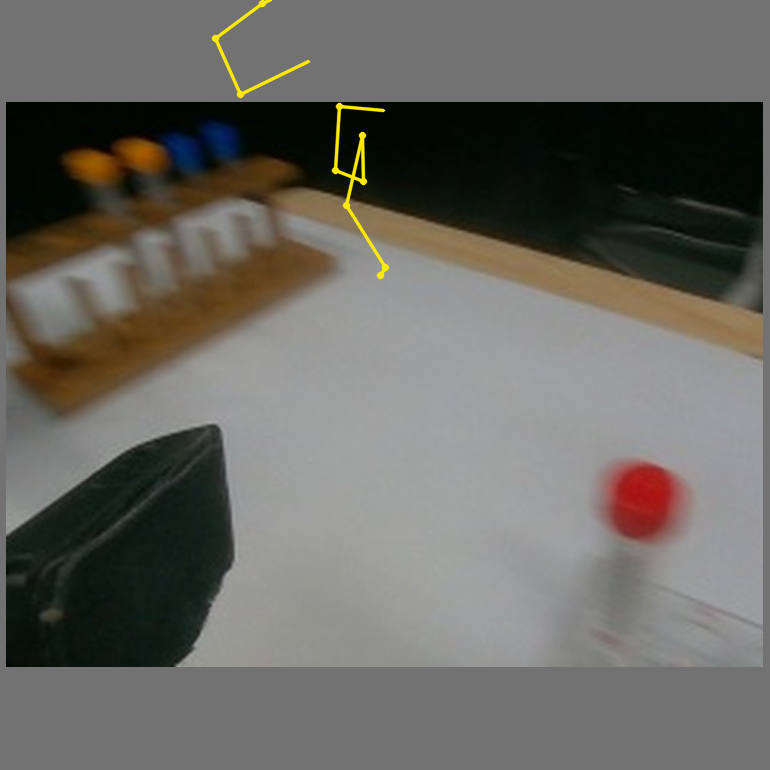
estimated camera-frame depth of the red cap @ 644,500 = 161 millimeters
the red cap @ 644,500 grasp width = 19 millimeters
